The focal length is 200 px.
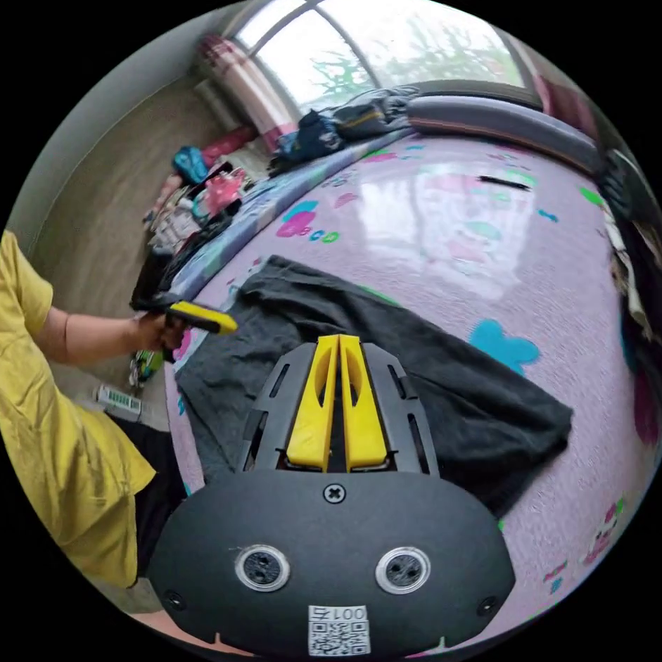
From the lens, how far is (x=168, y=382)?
0.450 metres

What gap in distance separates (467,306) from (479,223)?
197 millimetres

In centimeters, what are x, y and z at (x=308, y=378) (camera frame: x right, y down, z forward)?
(-1.0, 2.1, 8.8)

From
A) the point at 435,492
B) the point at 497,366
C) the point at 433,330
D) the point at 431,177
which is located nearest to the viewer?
the point at 435,492

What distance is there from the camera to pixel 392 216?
1.222 feet

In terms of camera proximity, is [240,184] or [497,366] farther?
[240,184]

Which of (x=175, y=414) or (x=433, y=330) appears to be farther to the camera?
(x=175, y=414)

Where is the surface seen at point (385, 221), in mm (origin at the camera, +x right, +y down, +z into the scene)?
(111, -227, 372)

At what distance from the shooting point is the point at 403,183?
43.7 cm

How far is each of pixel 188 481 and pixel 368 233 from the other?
611mm

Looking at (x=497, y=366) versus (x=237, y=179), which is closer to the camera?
(x=497, y=366)

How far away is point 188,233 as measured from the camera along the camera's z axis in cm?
117.5

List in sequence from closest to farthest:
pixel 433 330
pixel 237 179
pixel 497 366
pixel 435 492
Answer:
1. pixel 435 492
2. pixel 497 366
3. pixel 433 330
4. pixel 237 179

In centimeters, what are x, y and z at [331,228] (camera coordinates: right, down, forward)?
(-0.1, -24.3, 44.3)

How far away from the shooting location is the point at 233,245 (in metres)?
0.619

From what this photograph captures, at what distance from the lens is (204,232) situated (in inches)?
33.11

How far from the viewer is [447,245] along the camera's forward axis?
278 millimetres

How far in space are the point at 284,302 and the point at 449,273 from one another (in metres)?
0.273

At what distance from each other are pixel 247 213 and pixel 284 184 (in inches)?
8.26

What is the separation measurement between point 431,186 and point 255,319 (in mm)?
518

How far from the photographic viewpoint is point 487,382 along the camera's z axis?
161mm

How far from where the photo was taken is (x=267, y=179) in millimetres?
1062

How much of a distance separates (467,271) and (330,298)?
213 mm
